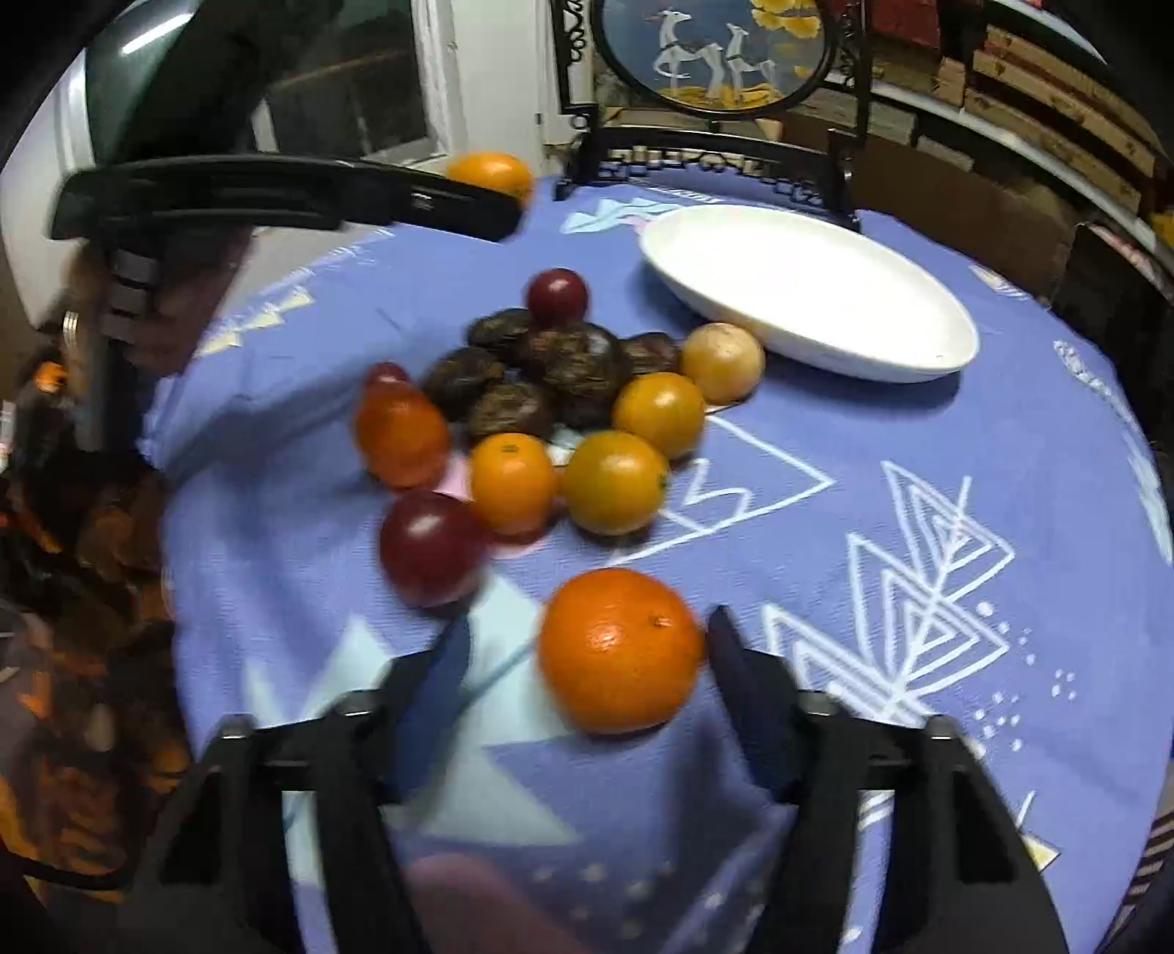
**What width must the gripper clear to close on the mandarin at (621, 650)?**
Approximately 4.3 centimeters.

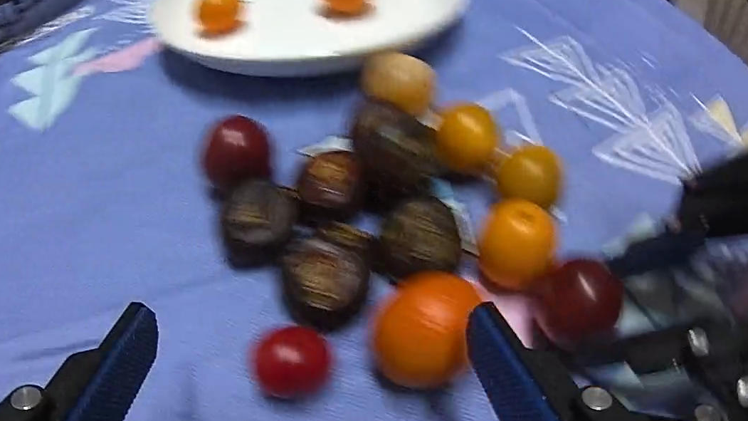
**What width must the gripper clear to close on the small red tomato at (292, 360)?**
Approximately 2.9 centimeters.

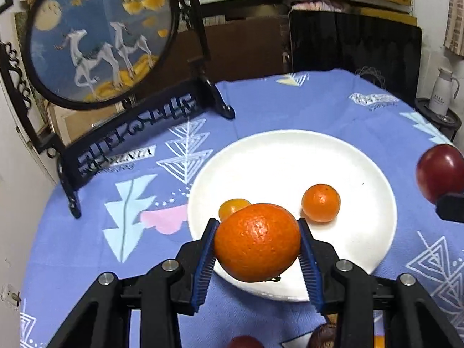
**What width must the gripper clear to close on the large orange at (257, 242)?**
Approximately 4.1 centimeters.

